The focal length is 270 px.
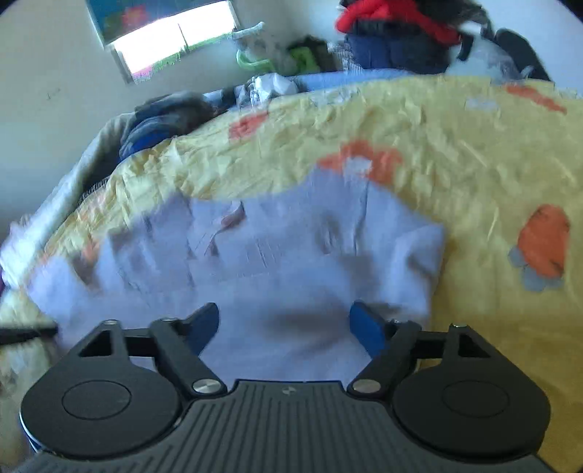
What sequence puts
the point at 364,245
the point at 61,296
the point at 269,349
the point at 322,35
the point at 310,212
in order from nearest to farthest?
the point at 269,349, the point at 364,245, the point at 310,212, the point at 61,296, the point at 322,35

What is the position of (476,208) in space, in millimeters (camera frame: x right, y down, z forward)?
(147, -28, 174)

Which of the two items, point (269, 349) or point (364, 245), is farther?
point (364, 245)

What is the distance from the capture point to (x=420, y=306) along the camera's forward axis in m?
0.13

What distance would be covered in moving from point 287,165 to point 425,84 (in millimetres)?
351

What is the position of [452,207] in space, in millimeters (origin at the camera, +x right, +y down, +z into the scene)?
(130, -29, 185)

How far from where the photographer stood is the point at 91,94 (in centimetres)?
134.1

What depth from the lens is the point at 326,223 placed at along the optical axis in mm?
209

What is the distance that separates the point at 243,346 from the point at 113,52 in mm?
2252

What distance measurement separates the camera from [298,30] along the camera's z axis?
2.07 metres

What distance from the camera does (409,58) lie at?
983 mm

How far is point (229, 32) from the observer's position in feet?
5.80

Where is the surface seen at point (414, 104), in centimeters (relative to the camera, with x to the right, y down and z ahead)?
(19.8, -22.0, 35.2)

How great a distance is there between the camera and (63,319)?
225 millimetres

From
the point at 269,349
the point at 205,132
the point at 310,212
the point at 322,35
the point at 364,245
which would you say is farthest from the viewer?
the point at 322,35

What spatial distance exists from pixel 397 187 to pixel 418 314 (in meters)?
0.13

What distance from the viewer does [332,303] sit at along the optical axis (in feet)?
0.52

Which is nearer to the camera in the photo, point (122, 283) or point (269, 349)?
point (269, 349)

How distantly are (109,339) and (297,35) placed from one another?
2.94 metres

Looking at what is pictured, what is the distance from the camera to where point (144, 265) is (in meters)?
0.26

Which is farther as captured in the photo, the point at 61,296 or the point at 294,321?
the point at 61,296

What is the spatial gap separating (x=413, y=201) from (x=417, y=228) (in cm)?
4.8

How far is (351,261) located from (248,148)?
29.0cm
